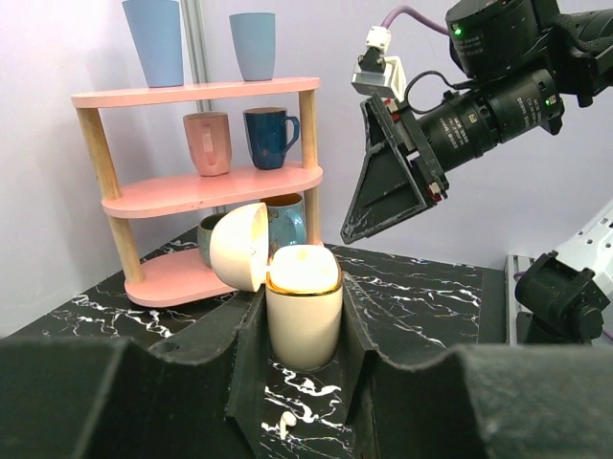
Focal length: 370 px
Query: What depth would a depth sensor at the camera report for the open charging case @ (x=305, y=287)? Measure in centimeters. Roughly is fine. Answer in JSON.
Result: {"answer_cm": 10}
Query: Pick the nearer of the spot at pixel (x=180, y=140) and the spot at pixel (x=42, y=27). Answer in JSON.
Result: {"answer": "spot at pixel (x=42, y=27)"}
Query: How far is the spot at pixel (x=314, y=233) from me, looking through this camera? Measure in centimeters. Roughly is fine. Answer in JSON.
Result: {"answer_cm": 79}
